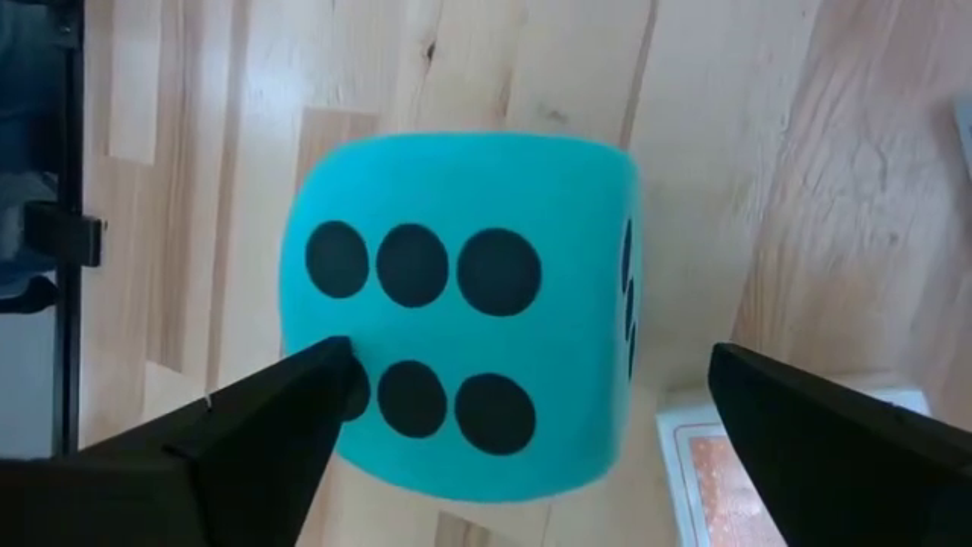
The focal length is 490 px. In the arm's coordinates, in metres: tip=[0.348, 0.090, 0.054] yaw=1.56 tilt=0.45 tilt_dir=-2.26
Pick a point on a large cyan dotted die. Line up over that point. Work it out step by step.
Large cyan dotted die: at (460, 260)
Where the gripper would land: (533, 359)
Gap right in the picture: about -0.011 m
Gap up in the picture: about 0.022 m
Picture right, in the arm's axes = (cos(yaw), sin(yaw)) = (cos(1.56), sin(1.56)) = (0.011, 1.000)
Picture up, in the arm's axes = (-sin(yaw), cos(yaw)) = (-1.000, 0.011)
Move = gap right * picture right + gap up * picture up = -0.011 * (0.011, 1.000) + 0.022 * (-1.000, 0.011) = (-0.022, -0.011) m
Goal = tip + move = (0.348, 0.090) + (-0.022, -0.011) = (0.326, 0.079) m
Distance to move = sqrt((-0.022)^2 + (-0.011)^2) = 0.025 m
Lined up before moving (within 0.02 m)? 0.025 >= 0.02, so no
